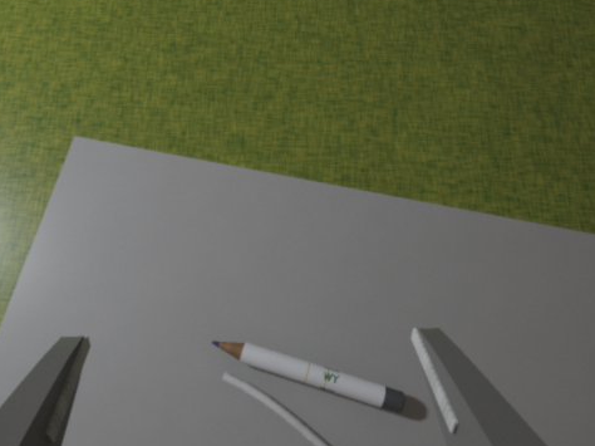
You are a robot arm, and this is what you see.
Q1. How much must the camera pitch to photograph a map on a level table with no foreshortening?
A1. 20 degrees.

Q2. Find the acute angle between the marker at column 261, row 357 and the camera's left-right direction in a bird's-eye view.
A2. 16 degrees.

